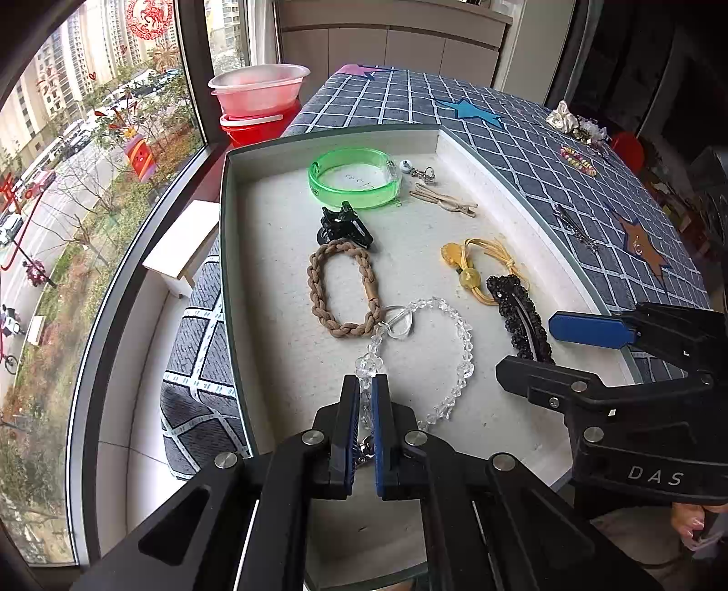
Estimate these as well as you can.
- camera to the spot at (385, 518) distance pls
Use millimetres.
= 105
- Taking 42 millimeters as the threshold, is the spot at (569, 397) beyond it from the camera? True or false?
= True.
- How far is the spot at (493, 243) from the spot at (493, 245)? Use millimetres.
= 2
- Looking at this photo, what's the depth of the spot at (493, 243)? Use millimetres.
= 182
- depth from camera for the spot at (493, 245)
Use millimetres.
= 182
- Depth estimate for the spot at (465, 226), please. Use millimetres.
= 199
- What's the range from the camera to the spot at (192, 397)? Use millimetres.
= 133
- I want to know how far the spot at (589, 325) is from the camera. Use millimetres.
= 130
